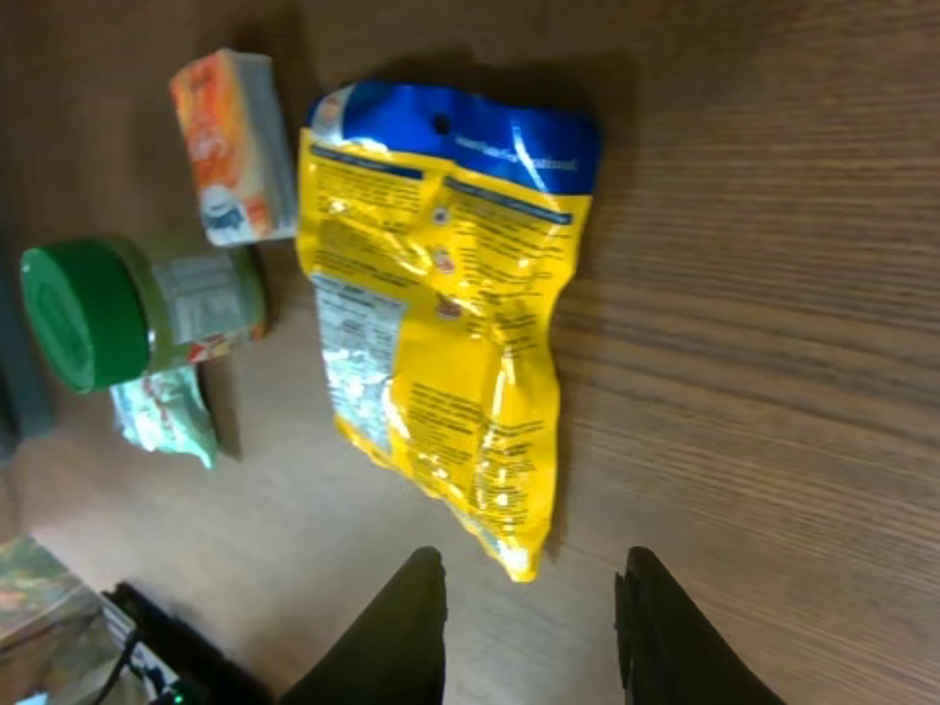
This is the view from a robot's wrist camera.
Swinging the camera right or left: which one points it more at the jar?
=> left
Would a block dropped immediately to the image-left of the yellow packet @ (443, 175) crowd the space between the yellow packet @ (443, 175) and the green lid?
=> yes
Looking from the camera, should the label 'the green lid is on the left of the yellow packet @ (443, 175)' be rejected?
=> no
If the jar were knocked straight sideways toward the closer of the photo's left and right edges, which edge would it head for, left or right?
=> left
